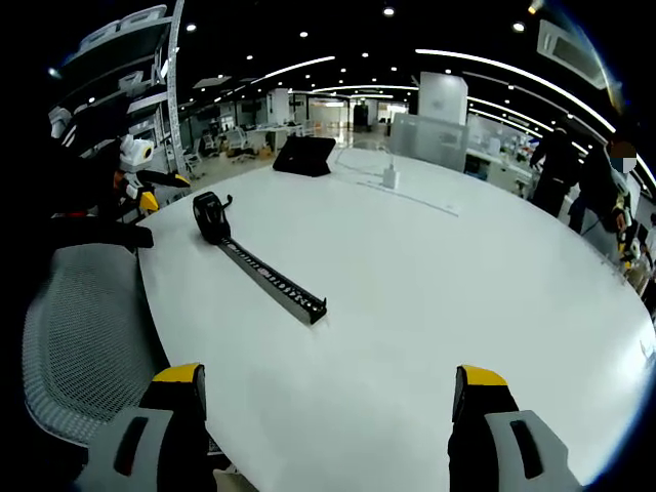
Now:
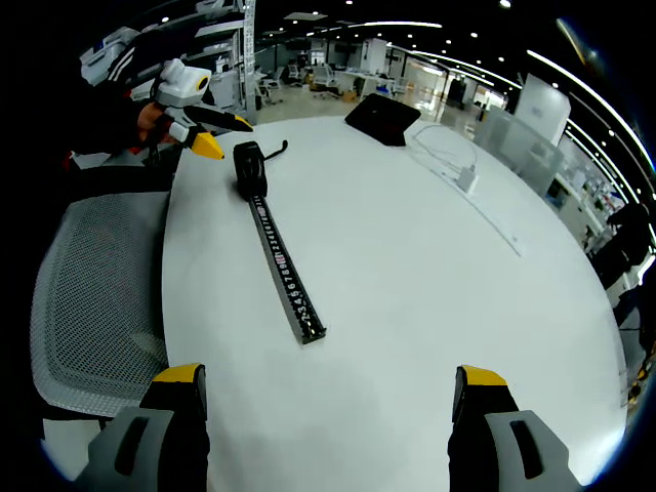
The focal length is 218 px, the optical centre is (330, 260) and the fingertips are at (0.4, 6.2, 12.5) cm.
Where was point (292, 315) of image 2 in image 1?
[291, 304]
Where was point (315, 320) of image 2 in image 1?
[313, 300]
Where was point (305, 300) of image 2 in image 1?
[299, 290]
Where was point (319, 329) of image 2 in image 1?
[320, 304]
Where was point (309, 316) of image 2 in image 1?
[306, 299]
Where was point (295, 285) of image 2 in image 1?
[285, 284]
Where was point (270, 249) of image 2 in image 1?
[252, 268]
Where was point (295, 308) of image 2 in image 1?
[292, 298]
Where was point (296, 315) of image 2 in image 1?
[296, 302]
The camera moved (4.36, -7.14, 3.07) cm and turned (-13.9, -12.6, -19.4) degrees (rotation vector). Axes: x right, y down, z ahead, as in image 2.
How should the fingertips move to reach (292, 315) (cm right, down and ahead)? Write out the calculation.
Match in image 1: (291, 304)
Lens distortion: small
With the camera's turn undone = (291, 304) rotated by (13.9, 12.6, 19.4) degrees = (336, 244)
Shift in y = 244 - 315 = -71 px
Pixels from centre = 244 - 260 = -16 px
Depth = (focal length * move down - pixels from centre * move ahead) / shift = (218 * (-7.14) - (-16) * 3.07) / (-71) = (-1556.52 - (-49.12)) / (-71) = -1507.4 / (-71) = 21.2 cm
Right of the camera ~ -3.8 cm
Down from the camera ~ 5.5 cm
Offset = (right, down, depth) - fingertips = (-3.8, 5.5, 21.2) - (0.4, 6.2, 12.5) = (-4.2, -0.7, 8.7) cm
Between the fingers? no
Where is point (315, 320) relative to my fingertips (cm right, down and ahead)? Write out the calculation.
Match in image 1: (313, 300)
Lens distortion: small
With the camera's turn undone = (313, 300) rotated by (13.9, 12.6, 19.4) degrees = (357, 248)
Shift in y = 248 - 320 = -72 px
Pixels from centre = 248 - 260 = -12 px
Depth = (focal length * move down - pixels from centre * move ahead) / shift = (218 * (-7.14) - (-12) * 3.07) / (-72) = (-1556.52 - (-36.84)) / (-72) = -1519.68 / (-72) = 21.1 cm
Right of the camera ~ -1.5 cm
Down from the camera ~ 6.0 cm
Offset = (right, down, depth) - fingertips = (-1.5, 6.0, 21.1) - (0.4, 6.2, 12.5) = (-1.9, -0.2, 8.6) cm
Between the fingers? no
